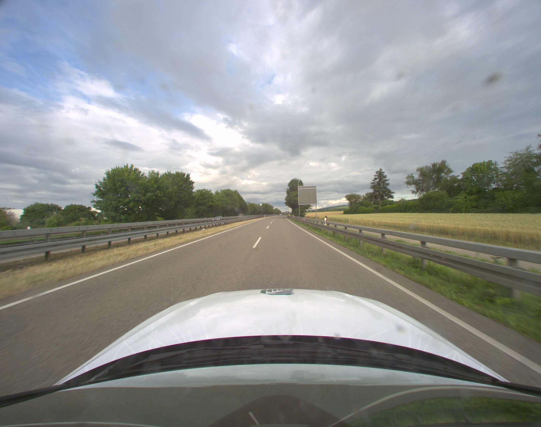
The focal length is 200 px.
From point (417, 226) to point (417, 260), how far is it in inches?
667

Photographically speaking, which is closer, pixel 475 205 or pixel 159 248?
pixel 159 248

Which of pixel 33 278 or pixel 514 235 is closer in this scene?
pixel 33 278

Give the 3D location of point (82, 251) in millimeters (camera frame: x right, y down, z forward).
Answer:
(-8237, 1649, 8686)

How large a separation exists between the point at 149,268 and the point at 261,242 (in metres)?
5.89

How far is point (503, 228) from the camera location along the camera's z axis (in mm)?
12613

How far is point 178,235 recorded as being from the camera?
15.6 m

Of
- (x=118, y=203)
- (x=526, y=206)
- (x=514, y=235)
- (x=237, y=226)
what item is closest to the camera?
(x=514, y=235)

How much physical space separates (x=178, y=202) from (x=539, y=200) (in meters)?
60.1

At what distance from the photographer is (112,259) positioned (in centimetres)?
655

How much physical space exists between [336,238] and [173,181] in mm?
35824

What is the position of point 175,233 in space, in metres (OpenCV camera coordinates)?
(-8.64, 1.81, 17.60)

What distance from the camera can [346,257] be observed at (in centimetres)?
684

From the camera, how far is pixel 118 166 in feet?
106

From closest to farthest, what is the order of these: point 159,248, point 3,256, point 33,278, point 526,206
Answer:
point 33,278 < point 3,256 < point 159,248 < point 526,206

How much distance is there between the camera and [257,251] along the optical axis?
808 centimetres

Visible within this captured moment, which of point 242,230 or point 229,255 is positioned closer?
point 229,255

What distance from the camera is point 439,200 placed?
45181mm

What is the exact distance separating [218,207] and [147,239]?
57677 millimetres

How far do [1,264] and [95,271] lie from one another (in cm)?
349

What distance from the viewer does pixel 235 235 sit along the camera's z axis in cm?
1457

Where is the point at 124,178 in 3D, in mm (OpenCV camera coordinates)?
(-20467, -4624, 27669)

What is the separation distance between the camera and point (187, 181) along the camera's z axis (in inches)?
1667
